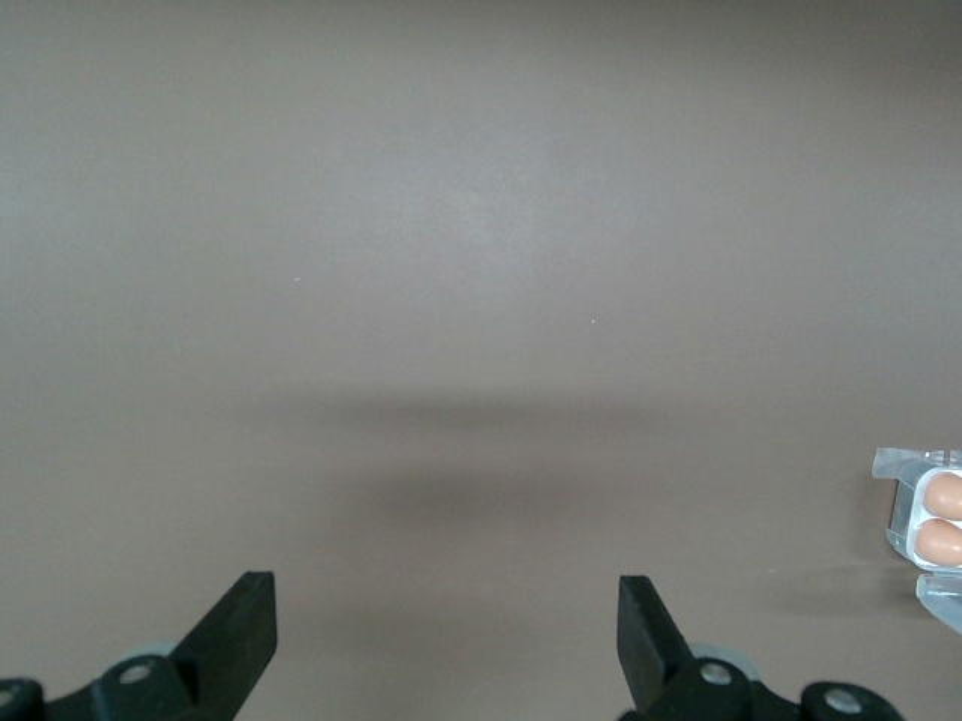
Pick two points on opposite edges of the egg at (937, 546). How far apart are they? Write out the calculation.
True span: about 4.1 cm
Edges: (937, 518), (937, 564)
Apparent span = 564 - 518 = 46 px
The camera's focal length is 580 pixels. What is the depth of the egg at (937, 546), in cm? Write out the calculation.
Distance = focal length * true span / apparent span = 580 * 4.1 / 46 = 51.7 cm
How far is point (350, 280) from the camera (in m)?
0.533
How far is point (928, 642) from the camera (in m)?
0.585
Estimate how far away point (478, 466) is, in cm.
55.7
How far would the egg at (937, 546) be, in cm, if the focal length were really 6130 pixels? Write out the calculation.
Distance = focal length * true span / apparent span = 6130 * 4.1 / 46 = 546.4 cm
